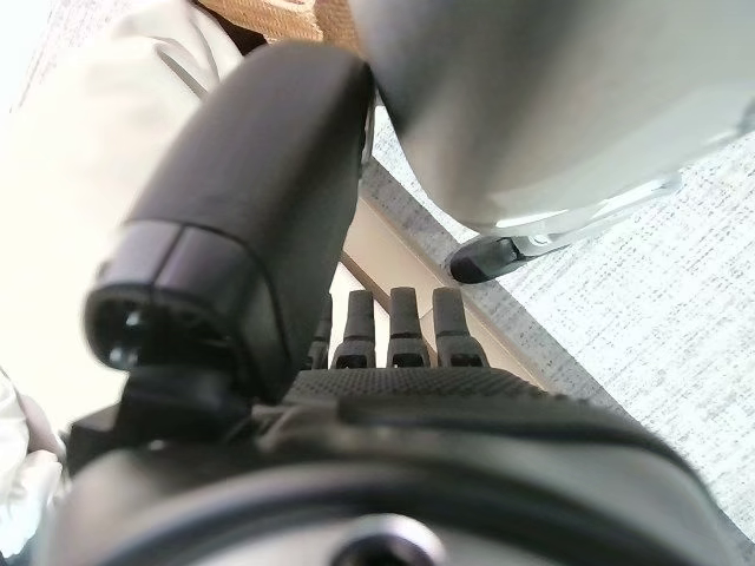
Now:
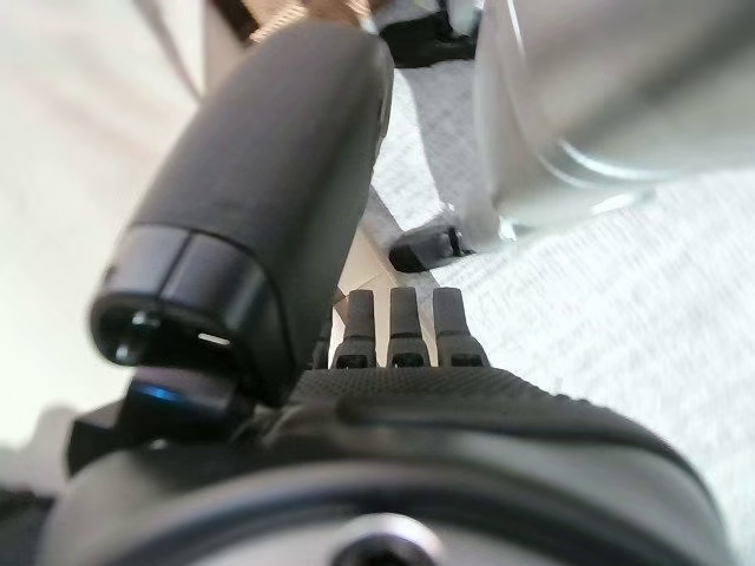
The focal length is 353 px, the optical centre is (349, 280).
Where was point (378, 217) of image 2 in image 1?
[434, 236]
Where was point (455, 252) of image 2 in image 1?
[519, 257]
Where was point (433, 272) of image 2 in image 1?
[499, 280]
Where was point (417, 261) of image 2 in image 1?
[478, 270]
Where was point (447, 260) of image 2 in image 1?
[512, 265]
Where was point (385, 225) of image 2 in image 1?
[441, 242]
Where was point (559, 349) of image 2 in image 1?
[655, 344]
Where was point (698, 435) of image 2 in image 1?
out of view
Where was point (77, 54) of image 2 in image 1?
[159, 144]
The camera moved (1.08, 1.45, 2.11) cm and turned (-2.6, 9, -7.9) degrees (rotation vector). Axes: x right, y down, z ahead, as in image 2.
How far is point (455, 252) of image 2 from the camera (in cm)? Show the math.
In image 1: (519, 257)
Lens distortion: small
With the camera's turn undone = (519, 257) rotated by (2.6, -9, 7.9) degrees = (458, 261)
Disparity in y = 261 − 252 = 9 px, too small to triangulate
Depth by eye ≈ 62.2 cm
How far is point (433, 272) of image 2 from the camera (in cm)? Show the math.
In image 1: (499, 280)
Lens distortion: small
With the camera's turn undone = (499, 280) rotated by (2.6, -9, 7.9) degrees = (437, 280)
Disparity in y = 280 − 272 = 8 px, too small to triangulate
Depth by eye ≈ 65.4 cm
